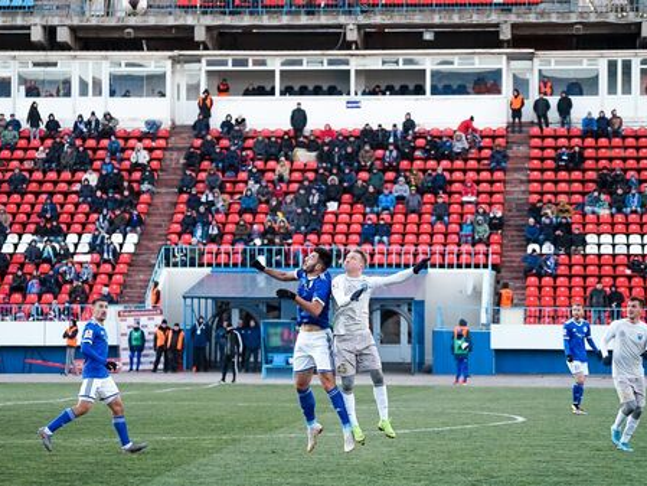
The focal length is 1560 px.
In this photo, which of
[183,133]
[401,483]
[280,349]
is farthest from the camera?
[183,133]

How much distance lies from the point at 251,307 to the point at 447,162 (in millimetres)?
10219

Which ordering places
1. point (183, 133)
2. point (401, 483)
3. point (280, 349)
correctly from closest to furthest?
1. point (401, 483)
2. point (280, 349)
3. point (183, 133)

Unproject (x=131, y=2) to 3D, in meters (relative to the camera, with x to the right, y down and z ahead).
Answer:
(-7.63, -9.59, 61.79)

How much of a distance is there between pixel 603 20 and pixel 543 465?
43558 millimetres

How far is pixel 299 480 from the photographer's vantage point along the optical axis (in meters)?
16.7

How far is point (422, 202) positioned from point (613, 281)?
7650mm

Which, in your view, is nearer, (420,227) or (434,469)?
(434,469)

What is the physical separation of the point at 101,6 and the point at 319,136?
11299 mm

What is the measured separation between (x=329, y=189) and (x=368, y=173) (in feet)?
6.82

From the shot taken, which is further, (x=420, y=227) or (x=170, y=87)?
(x=170, y=87)

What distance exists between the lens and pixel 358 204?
53.1 m

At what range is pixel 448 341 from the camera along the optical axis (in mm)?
46109

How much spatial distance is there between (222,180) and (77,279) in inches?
303

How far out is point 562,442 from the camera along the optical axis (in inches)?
865

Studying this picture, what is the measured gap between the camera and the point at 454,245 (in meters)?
50.3

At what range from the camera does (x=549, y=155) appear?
55.8m

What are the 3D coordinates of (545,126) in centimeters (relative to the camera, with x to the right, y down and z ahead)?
(826, -435, 5814)

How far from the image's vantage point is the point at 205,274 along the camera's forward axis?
50.4 m

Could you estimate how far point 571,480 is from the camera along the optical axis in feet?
55.6

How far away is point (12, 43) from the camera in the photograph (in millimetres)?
64690

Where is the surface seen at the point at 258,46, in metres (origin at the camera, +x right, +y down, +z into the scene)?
(-2.68, -8.11, 64.33)
